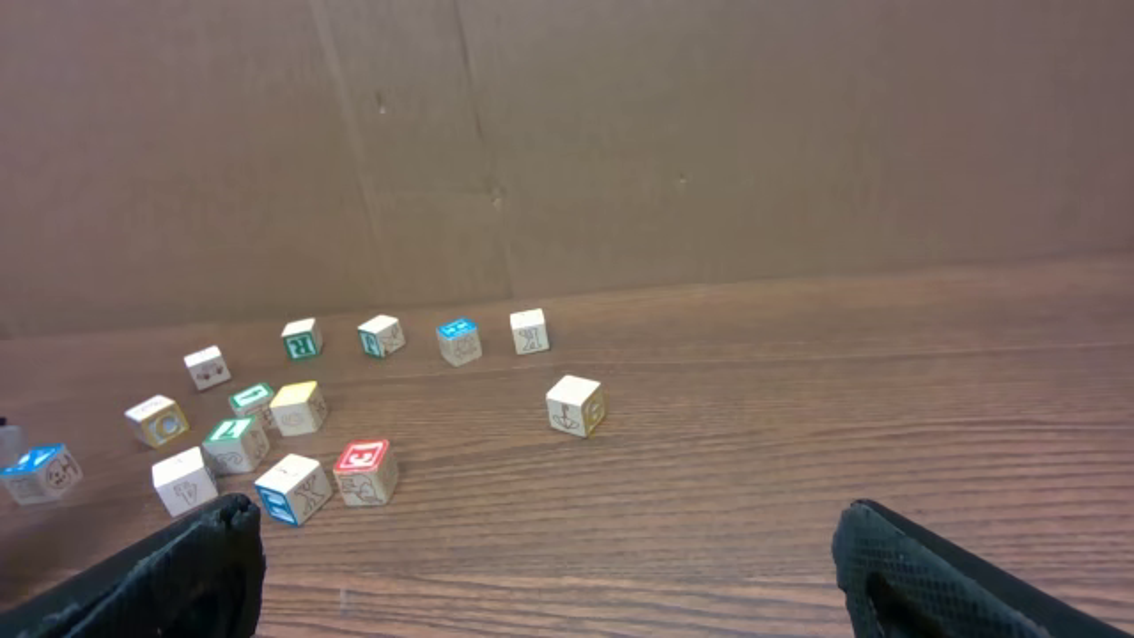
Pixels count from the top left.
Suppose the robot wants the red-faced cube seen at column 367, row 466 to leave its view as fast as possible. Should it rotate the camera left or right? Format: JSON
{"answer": "right"}
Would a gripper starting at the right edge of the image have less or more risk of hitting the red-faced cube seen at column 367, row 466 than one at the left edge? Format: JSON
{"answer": "less"}
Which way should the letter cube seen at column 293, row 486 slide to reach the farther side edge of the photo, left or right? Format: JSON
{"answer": "right"}
